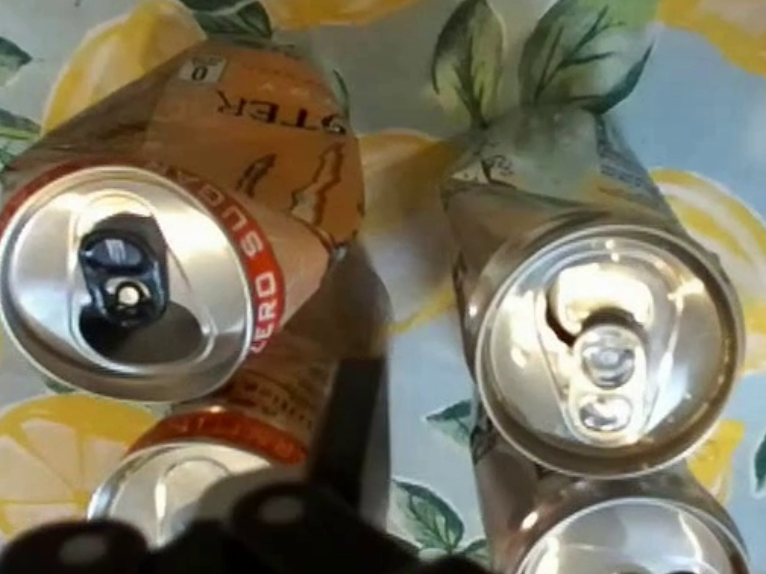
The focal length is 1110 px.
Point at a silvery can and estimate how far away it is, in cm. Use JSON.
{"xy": [622, 548], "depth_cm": 23.3}
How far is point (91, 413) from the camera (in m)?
0.384
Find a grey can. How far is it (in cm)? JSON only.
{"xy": [595, 293], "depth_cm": 21.7}
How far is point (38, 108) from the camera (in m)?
0.353
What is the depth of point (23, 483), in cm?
39.2
